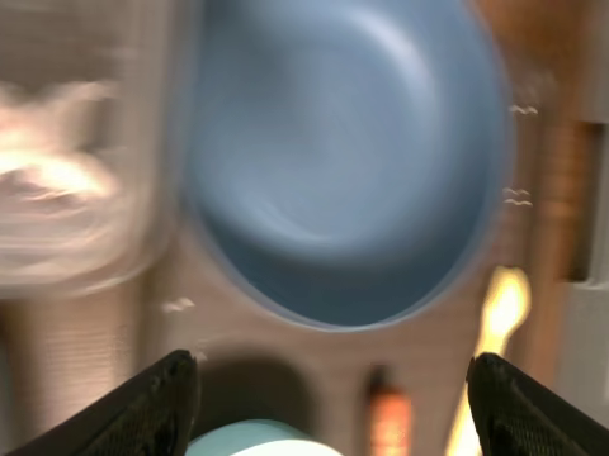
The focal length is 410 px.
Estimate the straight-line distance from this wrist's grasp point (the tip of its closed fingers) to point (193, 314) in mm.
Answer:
146

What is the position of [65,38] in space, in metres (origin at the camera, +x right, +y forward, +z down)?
(-0.108, 0.193, -0.086)

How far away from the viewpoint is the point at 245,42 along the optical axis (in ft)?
0.744

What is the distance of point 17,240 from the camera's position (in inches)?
7.51

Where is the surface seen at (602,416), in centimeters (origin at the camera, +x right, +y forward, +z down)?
(25.5, 33.3, 16.2)

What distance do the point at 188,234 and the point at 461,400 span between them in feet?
0.823

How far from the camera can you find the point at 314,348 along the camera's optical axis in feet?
0.850

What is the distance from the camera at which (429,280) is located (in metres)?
0.244

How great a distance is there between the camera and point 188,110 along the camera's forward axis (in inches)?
8.50

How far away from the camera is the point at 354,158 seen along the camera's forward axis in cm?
26.2

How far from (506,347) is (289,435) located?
8.35 inches

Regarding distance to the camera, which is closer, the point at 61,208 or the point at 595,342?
the point at 61,208

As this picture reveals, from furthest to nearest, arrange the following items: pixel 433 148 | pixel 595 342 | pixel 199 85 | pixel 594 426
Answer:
pixel 595 342 → pixel 433 148 → pixel 199 85 → pixel 594 426

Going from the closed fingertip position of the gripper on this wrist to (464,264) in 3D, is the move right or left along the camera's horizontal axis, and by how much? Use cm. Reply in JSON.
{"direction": "right", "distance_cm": 9.1}

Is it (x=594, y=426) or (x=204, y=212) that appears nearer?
(x=594, y=426)

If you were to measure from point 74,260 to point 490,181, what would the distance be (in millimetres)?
235

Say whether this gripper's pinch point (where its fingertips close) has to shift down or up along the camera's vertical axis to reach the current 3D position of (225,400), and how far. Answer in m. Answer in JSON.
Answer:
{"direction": "down", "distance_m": 0.064}

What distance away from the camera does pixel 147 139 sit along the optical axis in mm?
204

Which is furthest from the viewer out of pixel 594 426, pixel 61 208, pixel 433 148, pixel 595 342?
pixel 595 342

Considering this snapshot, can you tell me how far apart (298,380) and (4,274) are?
16.3 centimetres

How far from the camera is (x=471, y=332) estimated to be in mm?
321

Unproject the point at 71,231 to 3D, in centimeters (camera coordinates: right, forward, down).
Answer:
(-10.8, 19.9, 0.2)

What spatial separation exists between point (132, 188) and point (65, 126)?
4.9 cm

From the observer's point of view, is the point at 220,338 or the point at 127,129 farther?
the point at 220,338

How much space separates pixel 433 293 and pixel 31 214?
0.207 m

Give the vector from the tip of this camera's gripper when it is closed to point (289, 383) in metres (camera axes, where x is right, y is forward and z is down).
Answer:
(-0.014, 0.158, 0.061)

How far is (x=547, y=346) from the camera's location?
366mm
